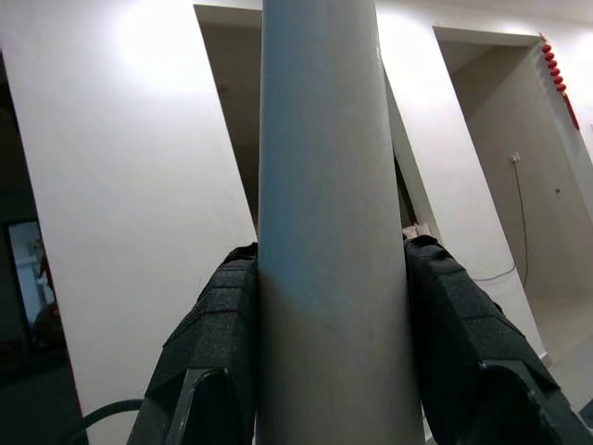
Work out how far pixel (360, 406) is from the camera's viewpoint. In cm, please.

Somewhere near 7 centimeters.

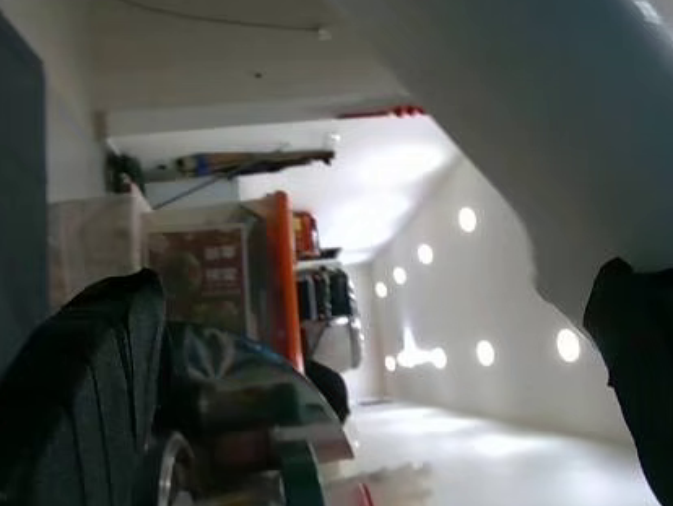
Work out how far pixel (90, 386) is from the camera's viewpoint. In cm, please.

Somewhere near 7 centimeters.

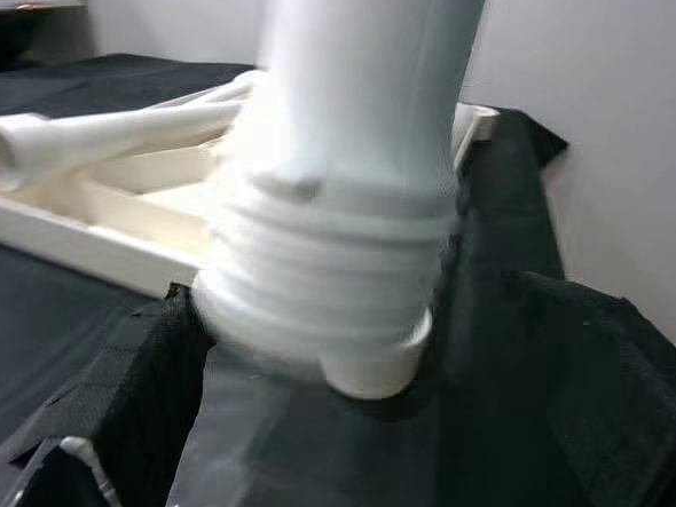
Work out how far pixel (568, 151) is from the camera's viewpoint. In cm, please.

Somewhere near 84 centimeters.

